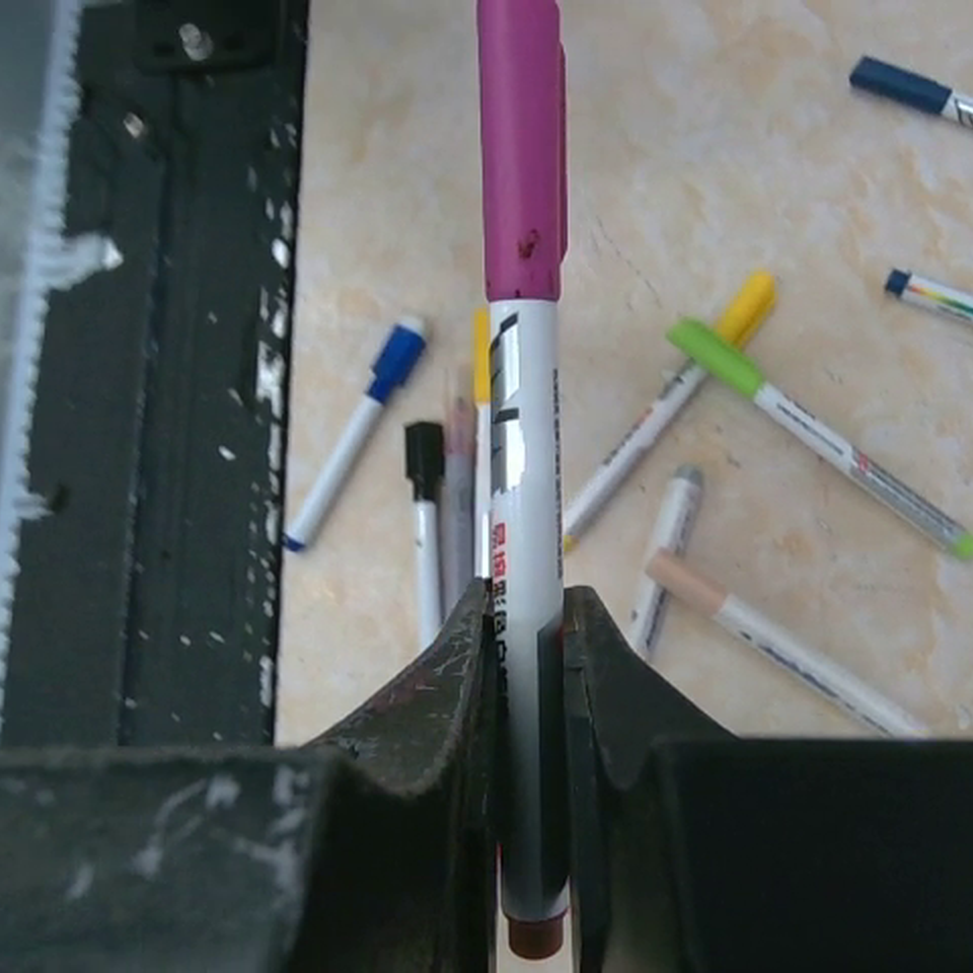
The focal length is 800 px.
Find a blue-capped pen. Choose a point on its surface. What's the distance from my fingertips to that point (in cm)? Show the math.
Where the fingertips would meet: pixel (543, 601), depth ≈ 14.9 cm
Blue-capped pen: pixel (404, 345), depth ≈ 33.2 cm
Forward = object depth - fingertip depth = 33.2 - 14.9 = 18.3 cm
Right of the fingertips ≈ -6.3 cm
Down from the fingertips ≈ -8.2 cm
Total distance = √(forward² + right² + down²) = √(18.3² + (-6.3)² + (-8.2)²) = 21.0 cm
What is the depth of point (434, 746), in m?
0.08
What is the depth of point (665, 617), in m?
0.31
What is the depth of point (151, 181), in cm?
37.0
